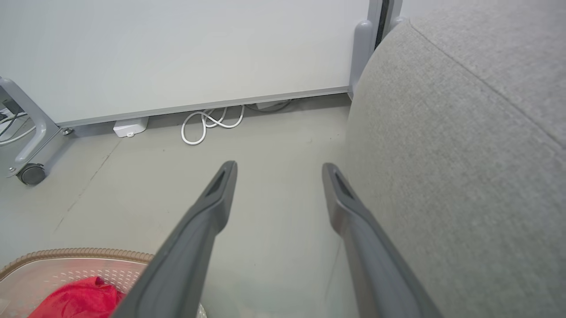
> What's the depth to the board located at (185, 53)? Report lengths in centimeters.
52.3 cm.
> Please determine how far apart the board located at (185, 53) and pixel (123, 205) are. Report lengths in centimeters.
39.9 cm.
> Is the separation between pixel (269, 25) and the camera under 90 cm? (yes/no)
Yes.
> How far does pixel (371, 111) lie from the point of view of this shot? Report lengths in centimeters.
22.8 cm.
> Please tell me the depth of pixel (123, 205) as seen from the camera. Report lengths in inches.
20.1 in.
